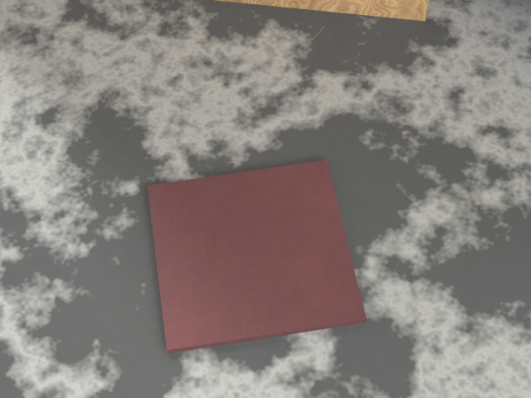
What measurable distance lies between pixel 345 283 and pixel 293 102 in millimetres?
94

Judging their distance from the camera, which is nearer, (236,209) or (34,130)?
(236,209)

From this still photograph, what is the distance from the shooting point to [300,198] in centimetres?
39.5

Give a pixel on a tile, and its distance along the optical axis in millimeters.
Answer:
[251, 256], 380 millimeters

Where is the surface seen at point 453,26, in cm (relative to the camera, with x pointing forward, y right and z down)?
(45.2, 8.7, -8.0)

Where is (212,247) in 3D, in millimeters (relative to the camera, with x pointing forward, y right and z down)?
(383, -21, 19)

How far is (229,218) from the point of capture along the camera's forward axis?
39.0 cm

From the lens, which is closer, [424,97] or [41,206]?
[41,206]

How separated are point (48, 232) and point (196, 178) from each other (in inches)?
2.48

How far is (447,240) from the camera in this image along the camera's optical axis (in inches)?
15.23

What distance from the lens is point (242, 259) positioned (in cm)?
38.0

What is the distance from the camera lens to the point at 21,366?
359 mm

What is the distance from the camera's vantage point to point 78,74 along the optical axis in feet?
1.438

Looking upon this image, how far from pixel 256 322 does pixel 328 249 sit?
4.2cm

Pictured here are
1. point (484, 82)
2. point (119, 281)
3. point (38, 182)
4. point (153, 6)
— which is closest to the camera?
point (119, 281)

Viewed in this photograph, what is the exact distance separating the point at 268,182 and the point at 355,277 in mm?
56

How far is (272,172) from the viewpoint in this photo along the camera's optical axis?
40.3 cm

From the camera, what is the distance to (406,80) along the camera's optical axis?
434 millimetres
